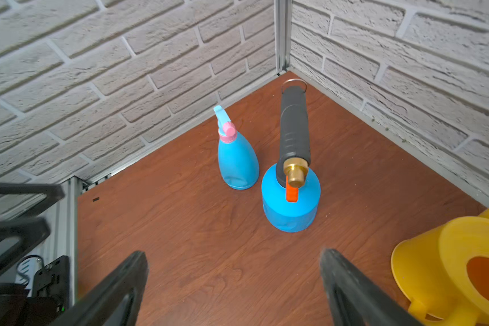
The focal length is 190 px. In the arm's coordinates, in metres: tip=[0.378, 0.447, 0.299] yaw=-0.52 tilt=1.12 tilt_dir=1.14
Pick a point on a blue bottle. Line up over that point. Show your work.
Blue bottle: at (238, 162)
Going straight down, the gripper lands at: (268, 295)
Error right in the picture ≈ -0.033 m
Error up in the picture ≈ 0.186 m
Picture right, in the arm's axes = (cos(yaw), sin(yaw)) = (cos(-0.52), sin(-0.52)) = (0.868, -0.497)
Picture up, in the arm's axes = (-sin(yaw), cos(yaw)) = (0.497, 0.868)
Move = error right × picture right + error up × picture up = -0.033 × (0.868, -0.497) + 0.186 × (0.497, 0.868) = (0.064, 0.178) m
New position = tip + move = (0.378, 0.447) + (0.064, 0.178) = (0.442, 0.625) m
Length of the move = √(0.064² + 0.178²) = 0.189 m
Lined up before the move (within 0.02 m)? 0.189 ≥ 0.02, so no
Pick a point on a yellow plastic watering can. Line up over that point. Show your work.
Yellow plastic watering can: at (455, 266)
Going straight down, the gripper lands at: (268, 295)
Error right in the picture ≈ 0.204 m
Error up in the picture ≈ 0.019 m
Picture right, in the arm's axes = (cos(yaw), sin(yaw)) = (cos(-0.52), sin(-0.52)) = (0.868, -0.497)
Picture up, in the arm's axes = (-sin(yaw), cos(yaw)) = (0.497, 0.868)
Move = error right × picture right + error up × picture up = 0.204 × (0.868, -0.497) + 0.019 × (0.497, 0.868) = (0.187, -0.085) m
New position = tip + move = (0.378, 0.447) + (0.187, -0.085) = (0.565, 0.362) m
Length of the move = √(0.187² + (-0.085)²) = 0.205 m
Lined up before the move (within 0.02 m)? 0.205 ≥ 0.02, so no
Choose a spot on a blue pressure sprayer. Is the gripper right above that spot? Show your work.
Blue pressure sprayer: at (285, 209)
Going straight down, the gripper lands at: (268, 295)
Error right in the picture ≈ 0.040 m
Error up in the picture ≈ 0.093 m
Picture right, in the arm's axes = (cos(yaw), sin(yaw)) = (cos(-0.52), sin(-0.52)) = (0.868, -0.497)
Picture up, in the arm's axes = (-sin(yaw), cos(yaw)) = (0.497, 0.868)
Move = error right × picture right + error up × picture up = 0.040 × (0.868, -0.497) + 0.093 × (0.497, 0.868) = (0.081, 0.061) m
New position = tip + move = (0.378, 0.447) + (0.081, 0.061) = (0.459, 0.508) m
Length of the move = √(0.081² + 0.061²) = 0.101 m
Lined up (within 0.02 m)? 0.101 ≥ 0.02, so no
